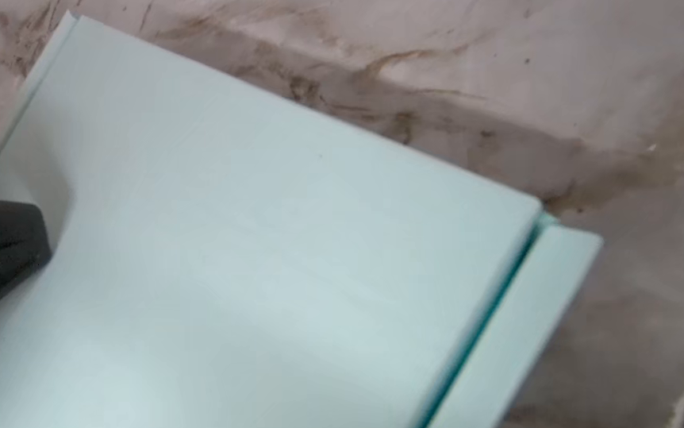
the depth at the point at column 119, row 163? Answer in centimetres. Close to 13.0 centimetres.
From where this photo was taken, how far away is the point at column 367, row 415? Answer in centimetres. It's about 9.1 centimetres away.
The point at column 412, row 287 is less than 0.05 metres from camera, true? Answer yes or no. No.
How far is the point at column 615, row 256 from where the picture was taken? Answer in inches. The point at column 615, row 256 sits about 5.2 inches away.
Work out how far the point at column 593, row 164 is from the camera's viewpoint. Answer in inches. Estimated at 5.5 inches.
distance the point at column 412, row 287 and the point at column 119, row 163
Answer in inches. Somewhere around 3.2 inches.
